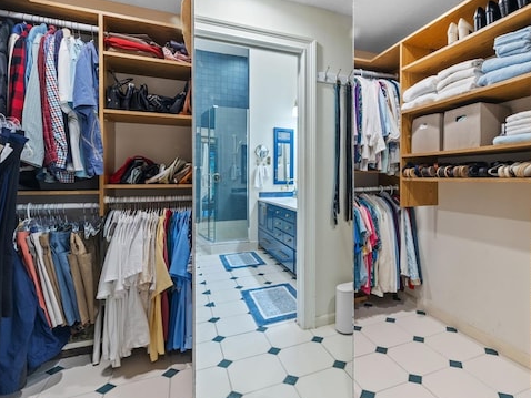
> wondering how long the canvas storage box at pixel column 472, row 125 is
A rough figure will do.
0.4 m
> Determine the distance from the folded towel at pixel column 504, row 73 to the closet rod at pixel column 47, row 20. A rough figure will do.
2.7 m
